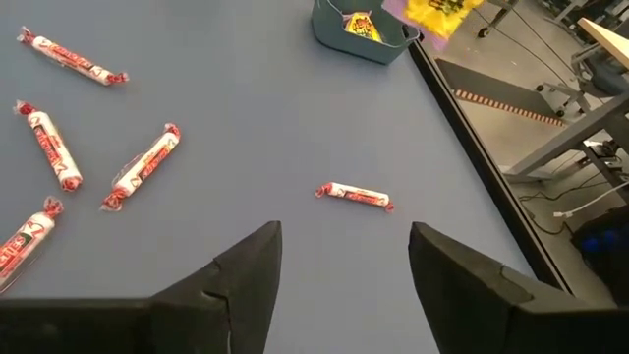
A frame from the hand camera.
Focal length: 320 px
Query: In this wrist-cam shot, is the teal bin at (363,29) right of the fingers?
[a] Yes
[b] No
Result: [a] Yes
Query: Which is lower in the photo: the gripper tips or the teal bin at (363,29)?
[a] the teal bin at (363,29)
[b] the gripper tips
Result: [b] the gripper tips
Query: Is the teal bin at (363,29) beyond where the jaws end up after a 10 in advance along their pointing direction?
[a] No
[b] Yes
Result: [b] Yes
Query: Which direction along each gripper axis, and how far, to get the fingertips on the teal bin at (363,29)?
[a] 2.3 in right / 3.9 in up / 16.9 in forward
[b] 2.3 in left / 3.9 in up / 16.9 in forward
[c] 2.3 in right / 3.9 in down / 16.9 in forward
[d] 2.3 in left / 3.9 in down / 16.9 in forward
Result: [a] 2.3 in right / 3.9 in up / 16.9 in forward
